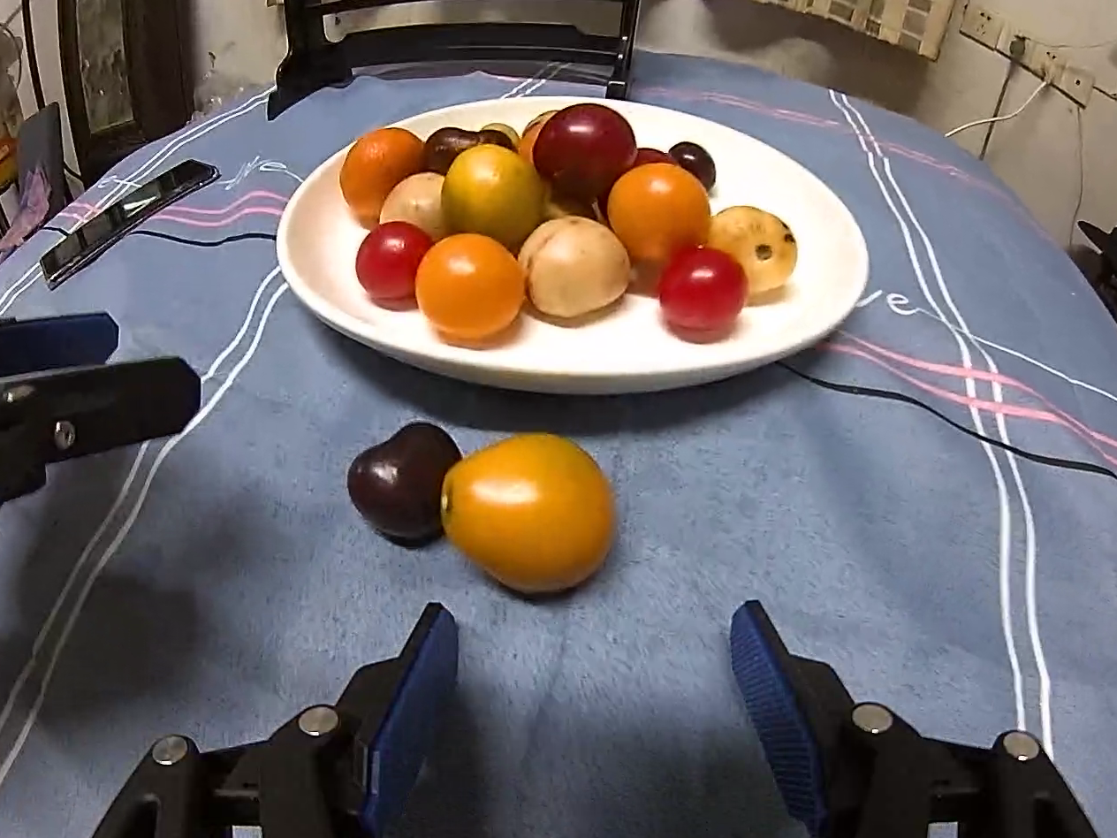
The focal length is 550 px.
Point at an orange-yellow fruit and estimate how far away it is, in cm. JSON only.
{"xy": [527, 506], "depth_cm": 11.4}
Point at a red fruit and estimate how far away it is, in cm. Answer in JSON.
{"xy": [390, 254], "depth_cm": 17.1}
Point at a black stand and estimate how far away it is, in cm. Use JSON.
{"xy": [316, 63], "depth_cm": 39.5}
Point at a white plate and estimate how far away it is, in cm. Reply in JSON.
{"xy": [640, 338], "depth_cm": 18.8}
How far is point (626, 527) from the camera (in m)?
0.147
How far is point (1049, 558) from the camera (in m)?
0.147
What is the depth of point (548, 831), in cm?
10.1
